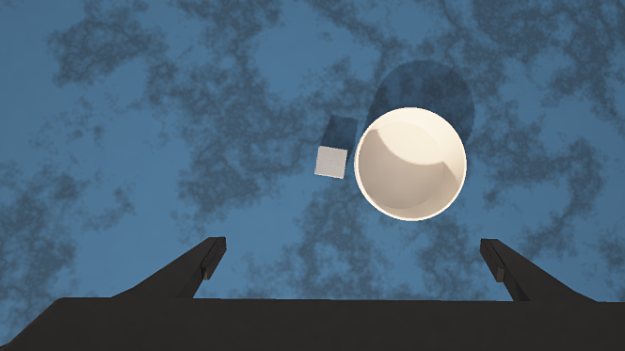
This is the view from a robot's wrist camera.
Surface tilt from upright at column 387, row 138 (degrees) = 90 degrees
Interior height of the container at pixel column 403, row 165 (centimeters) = 3 cm
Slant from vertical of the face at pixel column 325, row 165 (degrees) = 90 degrees
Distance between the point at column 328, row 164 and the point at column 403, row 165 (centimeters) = 6 cm
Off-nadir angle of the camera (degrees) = 2 degrees
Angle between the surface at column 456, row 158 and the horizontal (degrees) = 86 degrees
